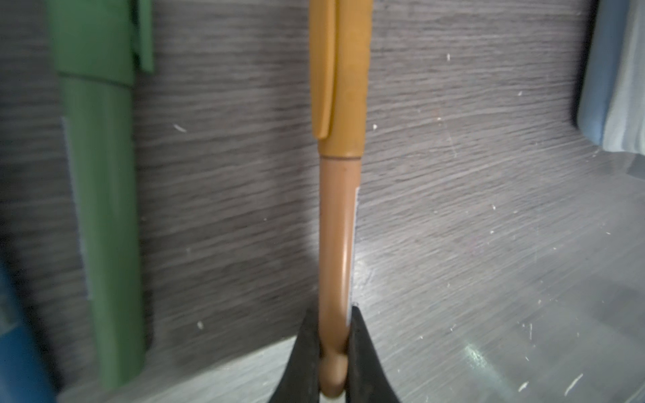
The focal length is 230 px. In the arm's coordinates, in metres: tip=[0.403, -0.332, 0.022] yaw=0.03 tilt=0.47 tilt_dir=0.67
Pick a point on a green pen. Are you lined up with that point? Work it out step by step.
Green pen: at (101, 31)
Going straight down, the gripper lands at: (328, 322)
Offset right in the image ≈ -0.056 m
Offset up in the image ≈ 0.091 m
Image right, in the arm's axes = (cos(yaw), sin(yaw)) = (cos(0.03), sin(0.03)) = (1.000, 0.030)
Image up, in the arm's axes = (-sin(yaw), cos(yaw)) = (-0.030, 1.000)
Move = offset right * image right + offset up * image up = -0.056 * (1.000, 0.030) + 0.091 * (-0.030, 1.000) = (-0.059, 0.089) m
Target = tip + move = (0.403, -0.332) + (-0.059, 0.089) = (0.344, -0.243) m
Distance to move = sqrt((-0.059)^2 + 0.089^2) = 0.107 m
Lined up (within 0.02 m)? 0.107 >= 0.02, so no
